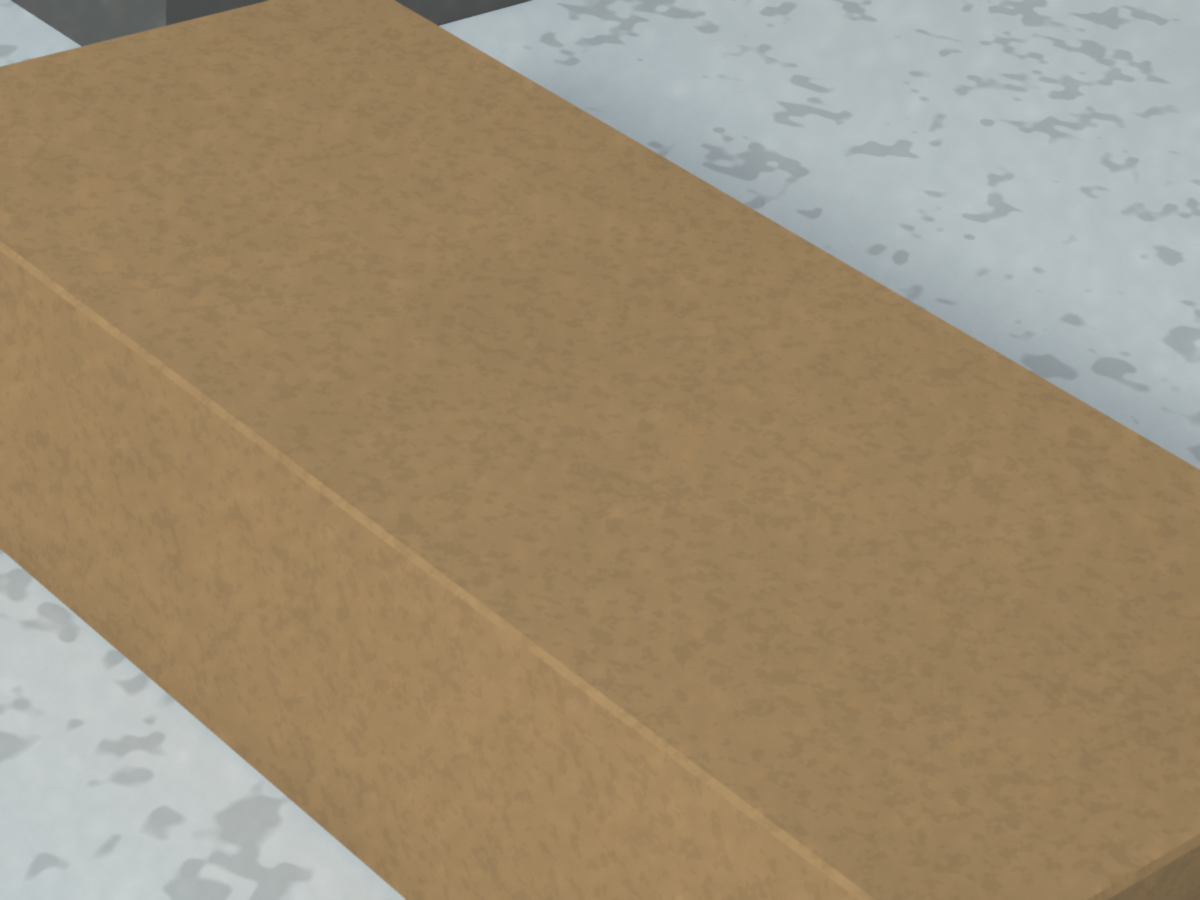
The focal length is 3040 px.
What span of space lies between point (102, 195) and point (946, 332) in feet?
0.414

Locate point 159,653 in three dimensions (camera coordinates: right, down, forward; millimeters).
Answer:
(-63, 29, 434)

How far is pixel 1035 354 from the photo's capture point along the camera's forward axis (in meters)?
0.549

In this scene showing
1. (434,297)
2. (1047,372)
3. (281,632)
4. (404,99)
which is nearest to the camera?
(281,632)

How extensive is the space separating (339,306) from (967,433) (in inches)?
3.55

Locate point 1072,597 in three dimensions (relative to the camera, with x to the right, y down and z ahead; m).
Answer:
(0.060, 0.019, 0.385)

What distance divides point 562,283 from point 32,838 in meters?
0.110

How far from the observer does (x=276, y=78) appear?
19.31 inches

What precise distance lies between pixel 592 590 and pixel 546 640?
0.042 ft

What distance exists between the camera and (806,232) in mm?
580

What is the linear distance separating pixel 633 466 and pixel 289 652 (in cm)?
5.3

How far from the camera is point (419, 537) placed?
38.2cm

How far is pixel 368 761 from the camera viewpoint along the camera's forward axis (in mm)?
400

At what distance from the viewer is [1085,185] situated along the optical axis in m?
0.610

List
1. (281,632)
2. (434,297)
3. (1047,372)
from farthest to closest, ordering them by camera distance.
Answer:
(1047,372) > (434,297) > (281,632)

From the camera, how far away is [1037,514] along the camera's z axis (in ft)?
1.317

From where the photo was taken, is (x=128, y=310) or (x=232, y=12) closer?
(x=128, y=310)

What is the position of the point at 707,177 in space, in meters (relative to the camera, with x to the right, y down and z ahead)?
(0.021, -0.053, 0.596)

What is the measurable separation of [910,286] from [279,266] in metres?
0.165

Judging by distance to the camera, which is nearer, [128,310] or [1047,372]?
[128,310]

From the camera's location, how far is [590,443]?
15.95 inches

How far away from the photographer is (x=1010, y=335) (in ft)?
1.817

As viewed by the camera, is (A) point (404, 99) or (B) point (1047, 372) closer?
(A) point (404, 99)
